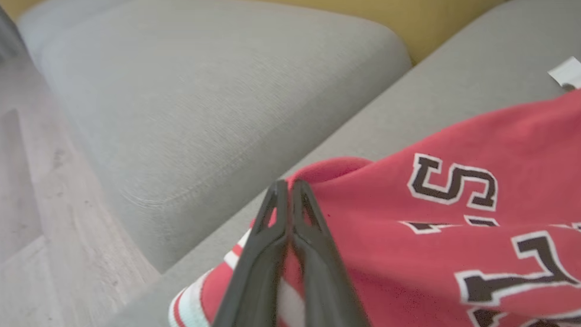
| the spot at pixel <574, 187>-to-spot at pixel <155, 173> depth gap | 19.1 cm |
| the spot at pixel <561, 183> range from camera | 17.6 cm |
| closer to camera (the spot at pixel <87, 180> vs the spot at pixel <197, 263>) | the spot at pixel <197, 263> |
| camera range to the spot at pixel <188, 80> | 47.3 cm |
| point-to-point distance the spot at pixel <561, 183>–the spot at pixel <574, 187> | 0.8 cm |
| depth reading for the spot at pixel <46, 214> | 87.2 cm |
